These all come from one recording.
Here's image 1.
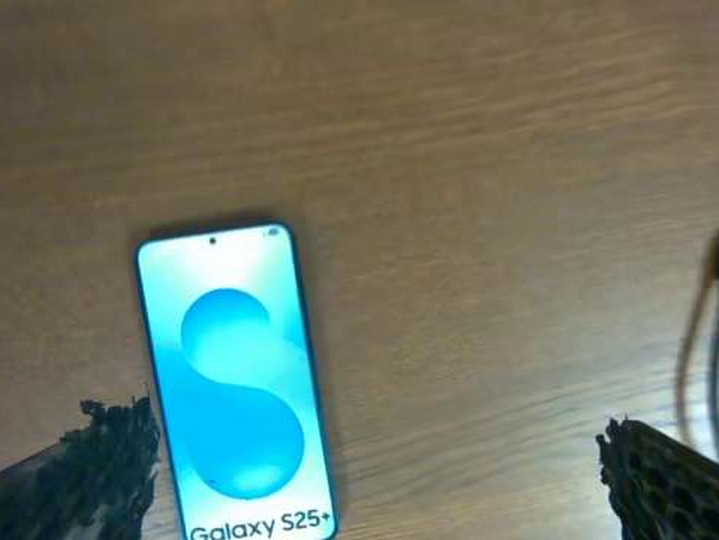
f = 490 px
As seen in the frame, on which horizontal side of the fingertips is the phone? left
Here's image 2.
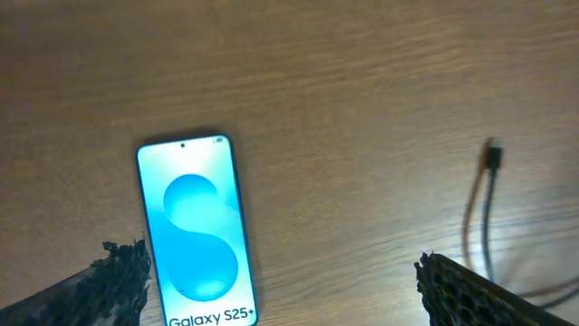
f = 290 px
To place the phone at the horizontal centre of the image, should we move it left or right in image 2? right
